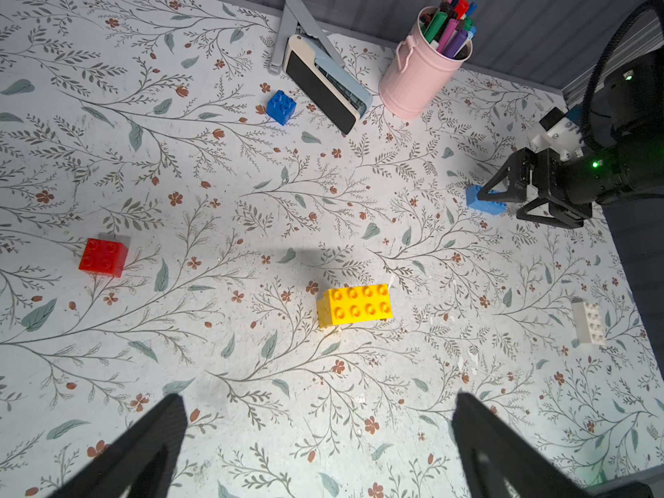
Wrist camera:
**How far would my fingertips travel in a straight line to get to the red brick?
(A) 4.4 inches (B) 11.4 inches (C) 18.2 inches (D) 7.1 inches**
(B) 11.4 inches

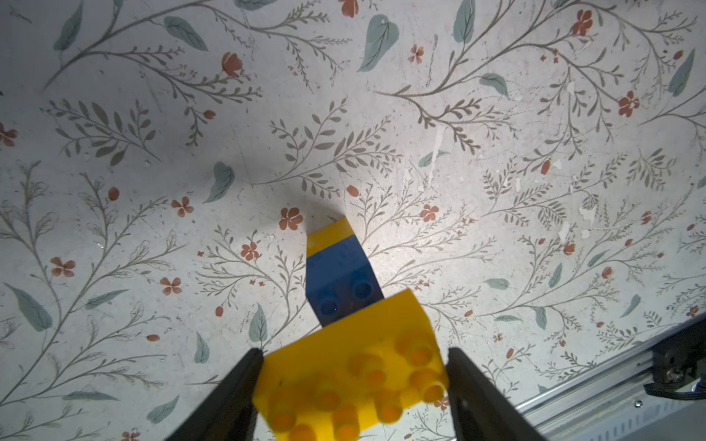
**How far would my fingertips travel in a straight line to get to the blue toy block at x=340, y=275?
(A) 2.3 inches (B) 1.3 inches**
(B) 1.3 inches

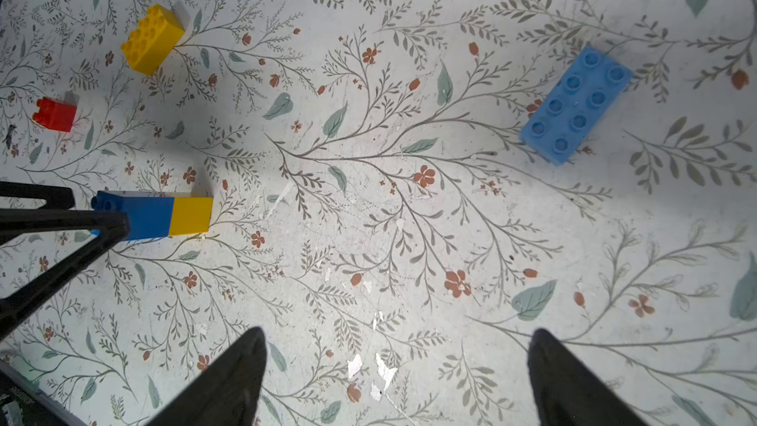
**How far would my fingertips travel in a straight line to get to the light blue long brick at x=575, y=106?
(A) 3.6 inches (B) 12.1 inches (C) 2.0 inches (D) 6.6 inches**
(D) 6.6 inches

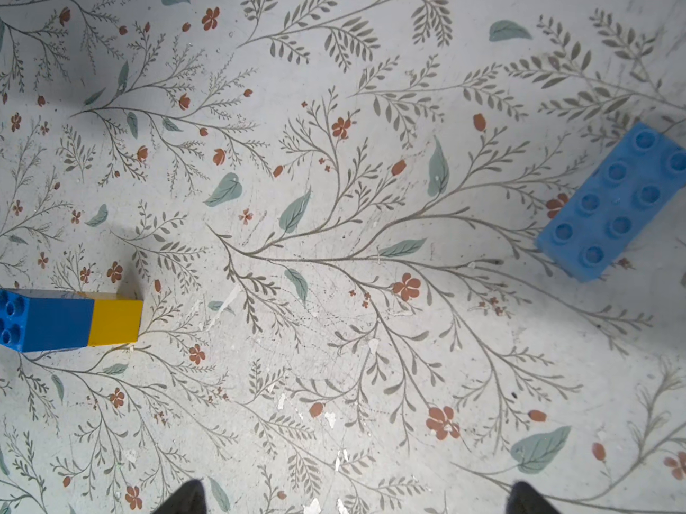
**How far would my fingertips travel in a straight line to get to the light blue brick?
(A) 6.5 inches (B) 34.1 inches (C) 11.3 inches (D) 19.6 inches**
(A) 6.5 inches

